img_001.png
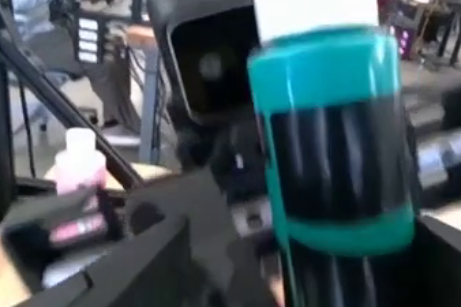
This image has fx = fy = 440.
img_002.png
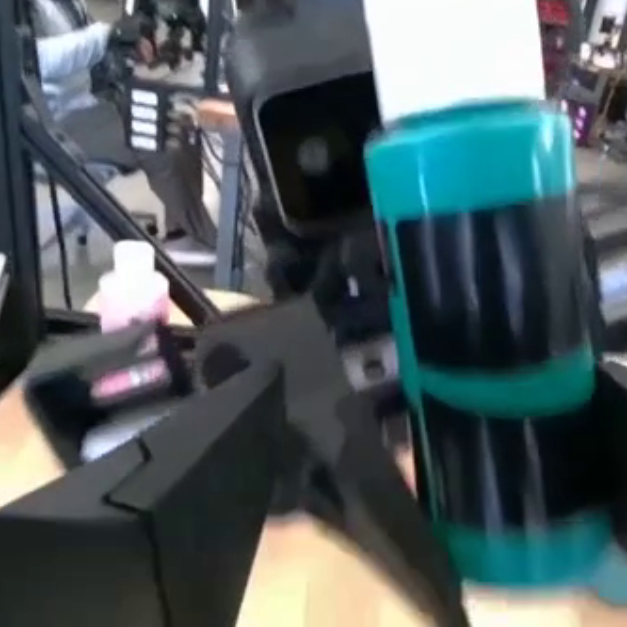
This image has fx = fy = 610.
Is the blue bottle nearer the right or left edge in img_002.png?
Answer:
right
